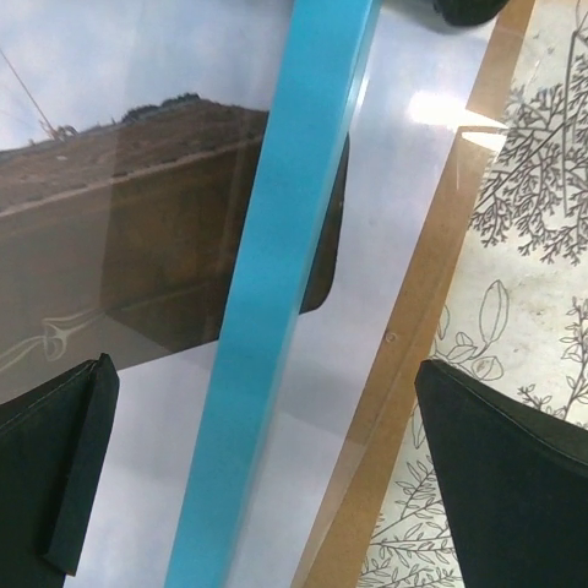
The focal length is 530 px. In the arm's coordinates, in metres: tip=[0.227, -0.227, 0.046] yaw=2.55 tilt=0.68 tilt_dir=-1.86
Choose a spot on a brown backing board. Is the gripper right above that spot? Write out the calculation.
Brown backing board: pixel (346, 520)
Spot straight below the gripper: (274, 354)
Offset right in the picture ≈ 0.022 m
Offset up in the picture ≈ -0.072 m
Picture right, in the arm's axes = (cos(yaw), sin(yaw)) = (cos(2.55), sin(2.55)) = (-0.830, 0.558)
Picture up, in the arm's axes = (-sin(yaw), cos(yaw)) = (-0.558, -0.830)
Move = offset right · picture right + offset up · picture up = 0.022 · (-0.830, 0.558) + (-0.072) · (-0.558, -0.830) = (0.022, 0.072) m
New position = tip + move = (0.227, -0.227) + (0.022, 0.072) = (0.249, -0.155) m
Distance to move = √(0.022² + 0.072²) = 0.075 m
Lined up (within 0.02 m)? 0.075 ≥ 0.02, so no
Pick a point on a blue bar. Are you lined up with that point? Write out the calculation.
Blue bar: pixel (331, 25)
Spot straight below the gripper: (274, 354)
Offset right in the picture ≈ 0.015 m
Offset up in the picture ≈ 0.090 m
Picture right, in the arm's axes = (cos(yaw), sin(yaw)) = (cos(2.55), sin(2.55)) = (-0.830, 0.558)
Picture up, in the arm's axes = (-sin(yaw), cos(yaw)) = (-0.558, -0.830)
Move = offset right · picture right + offset up · picture up = 0.015 · (-0.830, 0.558) + 0.090 · (-0.558, -0.830) = (-0.063, -0.066) m
New position = tip + move = (0.227, -0.227) + (-0.063, -0.066) = (0.164, -0.293) m
Distance to move = √((-0.063)² + (-0.066)²) = 0.091 m
Lined up (within 0.02 m)? 0.091 ≥ 0.02, so no
